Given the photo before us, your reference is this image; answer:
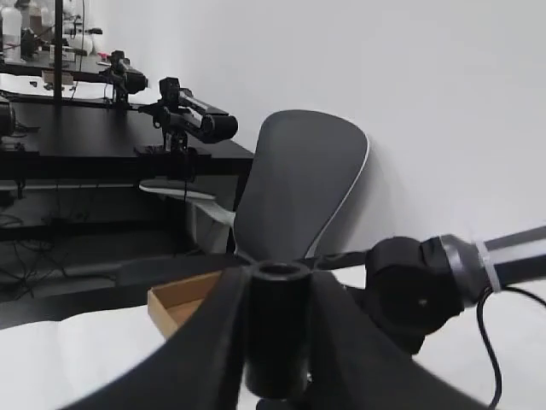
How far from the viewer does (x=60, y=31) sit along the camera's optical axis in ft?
6.563

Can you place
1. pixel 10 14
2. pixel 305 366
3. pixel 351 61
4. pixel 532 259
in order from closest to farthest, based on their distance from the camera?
pixel 305 366 → pixel 532 259 → pixel 351 61 → pixel 10 14

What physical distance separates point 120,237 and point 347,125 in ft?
5.347

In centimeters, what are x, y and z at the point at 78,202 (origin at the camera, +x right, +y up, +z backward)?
(-119.3, -9.8, -259.8)

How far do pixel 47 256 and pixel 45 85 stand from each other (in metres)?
0.939

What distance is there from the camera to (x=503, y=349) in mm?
684

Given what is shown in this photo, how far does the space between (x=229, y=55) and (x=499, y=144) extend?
1170mm

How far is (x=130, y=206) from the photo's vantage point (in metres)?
2.646

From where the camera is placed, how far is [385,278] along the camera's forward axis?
390mm

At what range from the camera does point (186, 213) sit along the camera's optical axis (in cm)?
232.2

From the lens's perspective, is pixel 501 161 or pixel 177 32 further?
pixel 177 32

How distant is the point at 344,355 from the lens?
7.5 cm

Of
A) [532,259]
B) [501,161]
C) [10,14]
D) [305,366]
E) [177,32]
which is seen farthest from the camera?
[10,14]

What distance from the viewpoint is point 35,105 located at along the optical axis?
1859 mm

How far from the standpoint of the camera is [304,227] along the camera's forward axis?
1140mm

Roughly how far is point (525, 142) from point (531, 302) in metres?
0.311

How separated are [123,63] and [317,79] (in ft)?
3.918

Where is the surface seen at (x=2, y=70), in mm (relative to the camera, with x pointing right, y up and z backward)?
(-1576, 677, -2475)

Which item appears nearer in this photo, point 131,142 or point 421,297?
point 421,297

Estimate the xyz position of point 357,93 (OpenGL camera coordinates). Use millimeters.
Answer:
(230, 255, -1155)

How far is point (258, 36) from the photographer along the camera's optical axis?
1539 millimetres

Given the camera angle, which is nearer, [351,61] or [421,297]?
[421,297]

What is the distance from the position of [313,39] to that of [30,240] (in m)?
1.714
